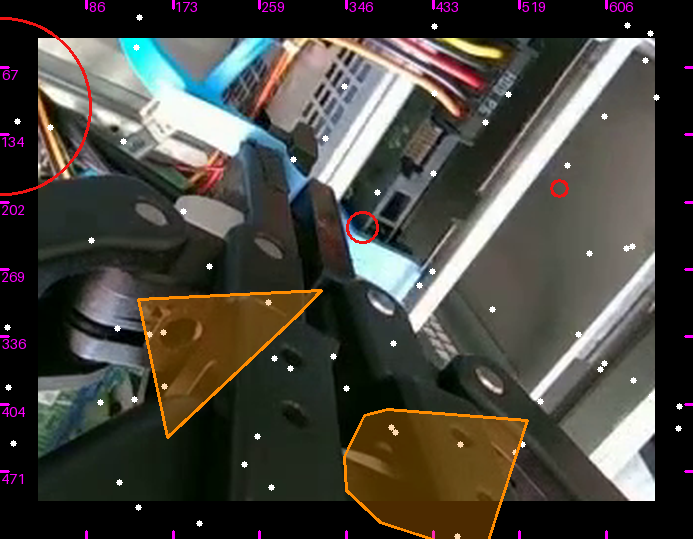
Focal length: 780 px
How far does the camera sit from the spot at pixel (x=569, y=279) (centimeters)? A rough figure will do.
about 26 cm
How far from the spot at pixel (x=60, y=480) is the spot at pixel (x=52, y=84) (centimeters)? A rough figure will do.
about 27 cm
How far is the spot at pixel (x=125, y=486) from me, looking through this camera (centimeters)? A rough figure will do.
about 7 cm
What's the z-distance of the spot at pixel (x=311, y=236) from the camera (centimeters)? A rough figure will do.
about 15 cm
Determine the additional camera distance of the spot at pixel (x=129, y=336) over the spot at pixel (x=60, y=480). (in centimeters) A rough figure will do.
about 4 cm
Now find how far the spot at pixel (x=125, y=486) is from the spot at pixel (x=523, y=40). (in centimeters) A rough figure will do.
about 14 cm
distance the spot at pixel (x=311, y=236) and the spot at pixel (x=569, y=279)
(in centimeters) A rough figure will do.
about 14 cm
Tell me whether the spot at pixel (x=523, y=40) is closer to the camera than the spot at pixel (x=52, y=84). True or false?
true
